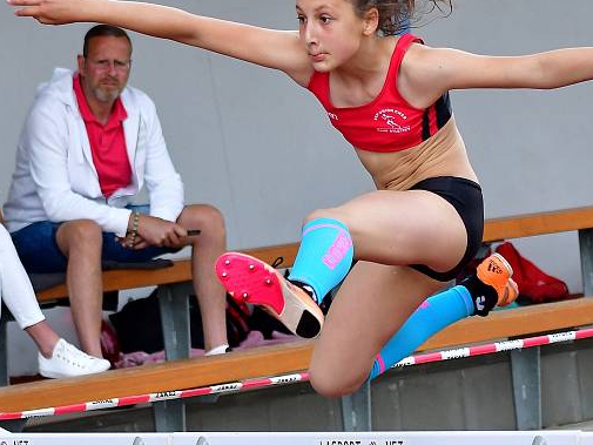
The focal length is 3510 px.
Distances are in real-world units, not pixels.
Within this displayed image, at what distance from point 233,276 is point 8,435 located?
144 cm

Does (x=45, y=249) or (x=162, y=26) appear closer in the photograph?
(x=162, y=26)

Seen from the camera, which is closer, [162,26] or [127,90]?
[162,26]

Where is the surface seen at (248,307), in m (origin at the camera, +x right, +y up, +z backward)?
(-0.23, -0.41, -16.94)

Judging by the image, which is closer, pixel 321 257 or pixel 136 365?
pixel 321 257

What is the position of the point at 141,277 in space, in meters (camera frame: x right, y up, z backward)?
(-0.66, -0.24, -14.99)

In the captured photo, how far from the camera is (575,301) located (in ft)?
53.2

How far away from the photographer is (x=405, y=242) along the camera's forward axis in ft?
29.7

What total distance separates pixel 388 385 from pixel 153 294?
161cm

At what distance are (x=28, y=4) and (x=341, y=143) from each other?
10056mm

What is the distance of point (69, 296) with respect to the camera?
14110 mm

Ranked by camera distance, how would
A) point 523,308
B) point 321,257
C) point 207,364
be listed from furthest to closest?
point 523,308, point 207,364, point 321,257

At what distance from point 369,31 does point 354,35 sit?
13 cm

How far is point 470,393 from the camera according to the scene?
52.7ft

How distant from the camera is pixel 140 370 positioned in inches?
536

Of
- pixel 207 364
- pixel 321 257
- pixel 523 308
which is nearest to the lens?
pixel 321 257

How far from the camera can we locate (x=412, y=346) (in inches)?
412

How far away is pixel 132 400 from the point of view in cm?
1322

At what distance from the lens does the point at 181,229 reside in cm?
1453

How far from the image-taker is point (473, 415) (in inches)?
632

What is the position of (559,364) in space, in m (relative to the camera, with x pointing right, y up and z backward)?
(1.24, -0.67, -16.52)

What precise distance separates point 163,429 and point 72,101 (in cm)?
183

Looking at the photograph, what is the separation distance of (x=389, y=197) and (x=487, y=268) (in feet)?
5.24
